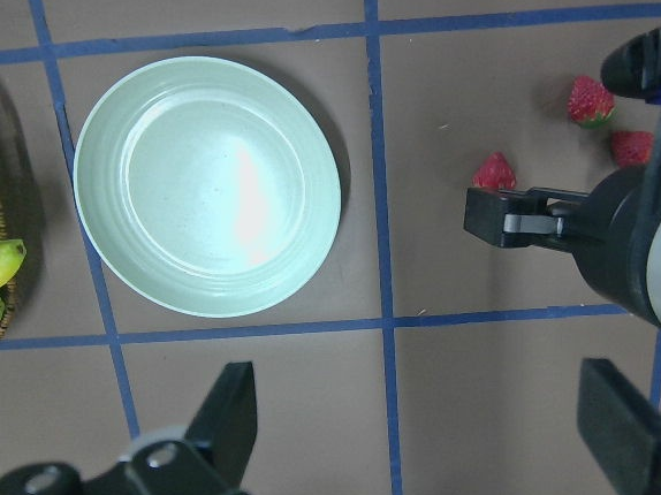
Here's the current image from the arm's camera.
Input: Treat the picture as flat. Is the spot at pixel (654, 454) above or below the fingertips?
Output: below
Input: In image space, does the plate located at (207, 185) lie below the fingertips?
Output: no
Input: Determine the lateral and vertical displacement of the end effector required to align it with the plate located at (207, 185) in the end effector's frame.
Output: 150 mm to the left and 26 mm up
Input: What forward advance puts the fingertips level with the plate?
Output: approx. 268 mm
